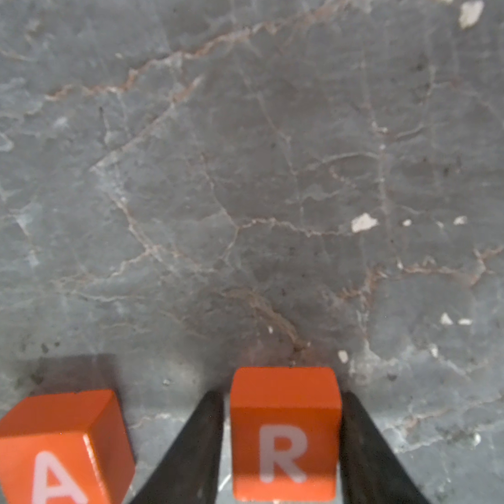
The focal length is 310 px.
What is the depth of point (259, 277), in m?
0.085
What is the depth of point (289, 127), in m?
0.076
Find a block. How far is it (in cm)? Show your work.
Pixel: (286, 402)
Edges: (231, 434), (338, 434)
Size in the image = 338 - 231 = 107 px
Physical size ≈ 2.8 cm
Distance from the camera = focal length × physical size / size in the image = 310 × 2.8 / 107 = 8.1 cm
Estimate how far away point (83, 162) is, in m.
0.078
